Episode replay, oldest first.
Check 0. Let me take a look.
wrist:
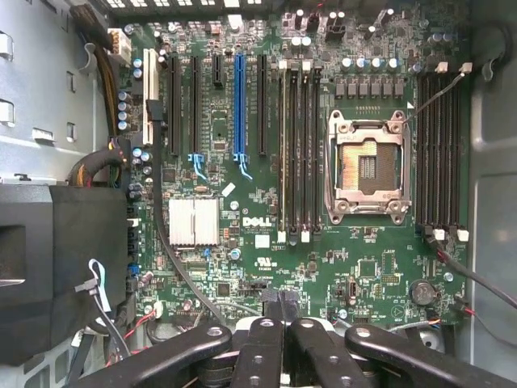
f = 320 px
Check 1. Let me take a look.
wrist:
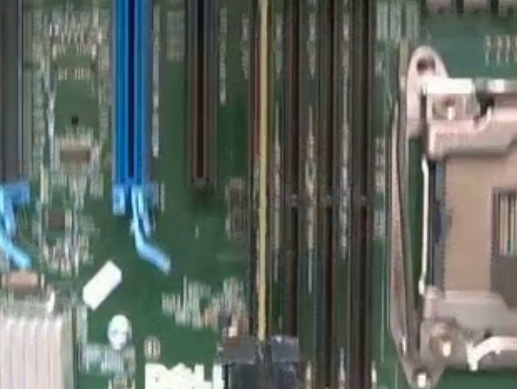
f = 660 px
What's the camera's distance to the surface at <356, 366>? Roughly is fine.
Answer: about 21 centimetres
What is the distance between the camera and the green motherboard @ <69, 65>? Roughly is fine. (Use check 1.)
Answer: about 20 centimetres
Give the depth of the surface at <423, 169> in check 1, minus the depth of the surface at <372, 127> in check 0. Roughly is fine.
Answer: -9 centimetres
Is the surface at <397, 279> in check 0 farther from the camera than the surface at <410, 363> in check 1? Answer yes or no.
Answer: yes
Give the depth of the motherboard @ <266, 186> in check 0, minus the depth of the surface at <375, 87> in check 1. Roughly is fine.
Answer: 10 centimetres
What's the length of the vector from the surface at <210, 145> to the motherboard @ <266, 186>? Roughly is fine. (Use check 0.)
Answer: about 7 centimetres
